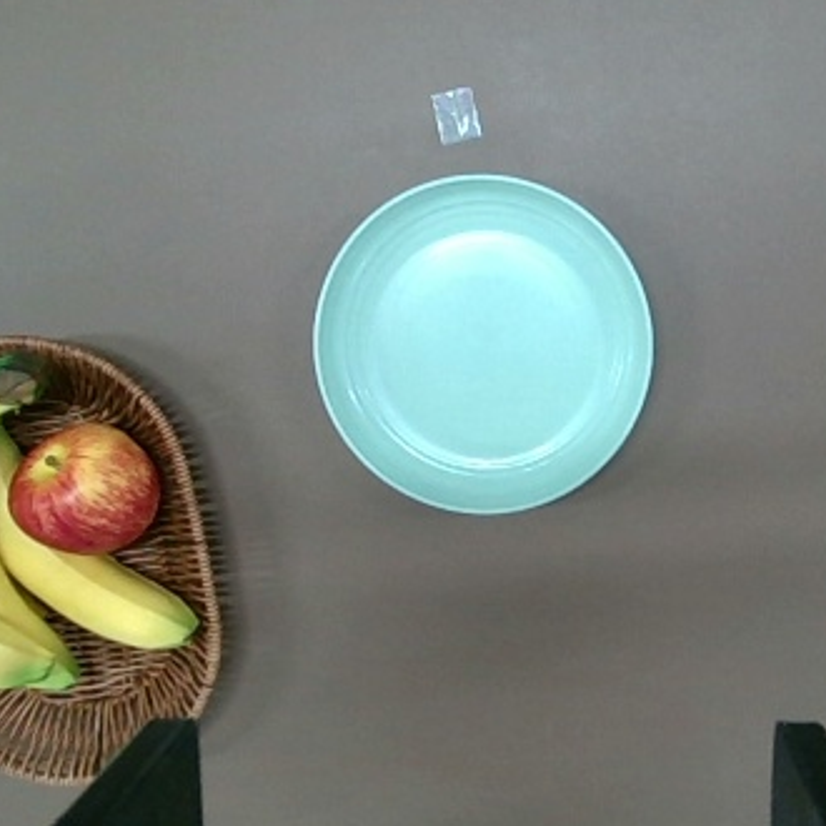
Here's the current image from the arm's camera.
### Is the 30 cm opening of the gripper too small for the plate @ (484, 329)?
No

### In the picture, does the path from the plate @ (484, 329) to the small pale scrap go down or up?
Up

